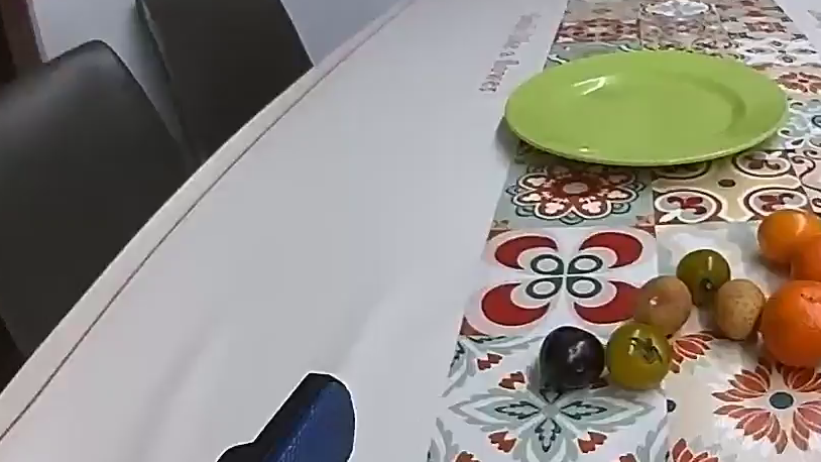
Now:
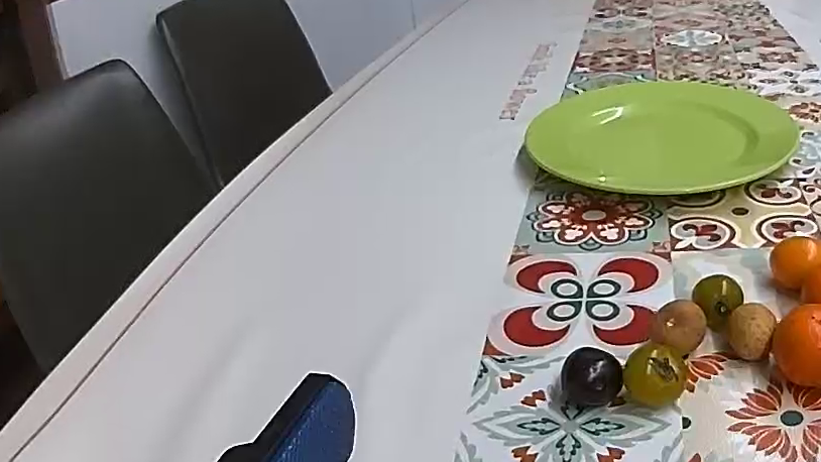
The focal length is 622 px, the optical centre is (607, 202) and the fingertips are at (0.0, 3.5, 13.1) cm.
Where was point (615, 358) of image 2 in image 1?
[596, 338]
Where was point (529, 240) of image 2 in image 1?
[508, 214]
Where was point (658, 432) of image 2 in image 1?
[641, 416]
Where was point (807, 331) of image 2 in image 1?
[797, 309]
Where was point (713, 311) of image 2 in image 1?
[699, 288]
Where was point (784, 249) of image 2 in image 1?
[772, 222]
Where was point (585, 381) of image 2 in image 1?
[565, 363]
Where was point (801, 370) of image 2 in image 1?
[791, 350]
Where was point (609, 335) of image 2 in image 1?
[591, 313]
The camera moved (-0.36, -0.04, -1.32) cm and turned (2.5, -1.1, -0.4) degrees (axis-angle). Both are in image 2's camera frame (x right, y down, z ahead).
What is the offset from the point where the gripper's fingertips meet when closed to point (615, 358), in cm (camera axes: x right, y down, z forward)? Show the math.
Match in image 1: (596, 338)
Lens distortion: small
With the camera's turn undone = (596, 338) rotated by (-2.5, 1.1, 0.4) degrees = (607, 367)
Disparity in y = 367 - 358 = 9 px, too small to triangulate
Estimated depth: about 27.2 cm
Right of the camera: about 0.4 cm
Down from the camera: about 7.0 cm
From the fingertips = (right, down, depth) - fingertips = (0.4, 7.0, 27.2) - (0.0, 3.5, 13.1) = (0.4, 3.5, 14.1) cm
Would the fingertips close on that exact spot? no
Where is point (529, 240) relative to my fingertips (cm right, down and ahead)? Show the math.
Match in image 1: (508, 214)
Lens distortion: small
With the camera's turn undone = (508, 214) rotated by (-2.5, 1.1, 0.4) degrees = (520, 240)
Disparity in x = 520 - 529 = -9 px, too small to triangulate
Estimated depth: about 39.5 cm
Right of the camera = (x - centre x) * depth / focal length = (529 - 607) * 39.5 / 622 = -5.0 cm
Down from the camera = (y - centre y) * depth / focal length = (240 - 202) * 39.5 / 622 = 2.4 cm
From the fingertips = (right, down, depth) - fingertips = (-5.0, 2.4, 39.5) - (0.0, 3.5, 13.1) = (-5.0, -1.1, 26.4) cm
Would the fingertips close on that exact spot? no
